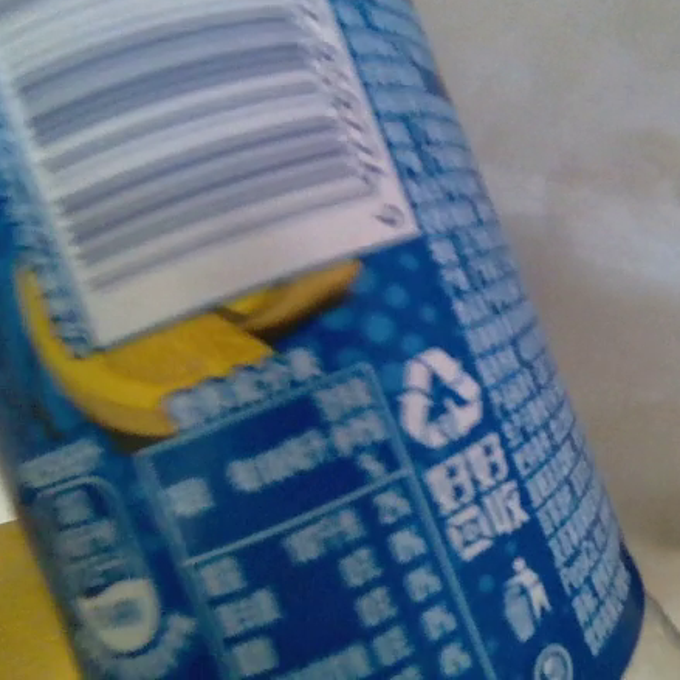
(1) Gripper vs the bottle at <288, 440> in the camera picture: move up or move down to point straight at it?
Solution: Up
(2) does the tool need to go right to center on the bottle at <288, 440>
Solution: No
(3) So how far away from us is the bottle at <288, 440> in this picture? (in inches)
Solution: 2.1 inches
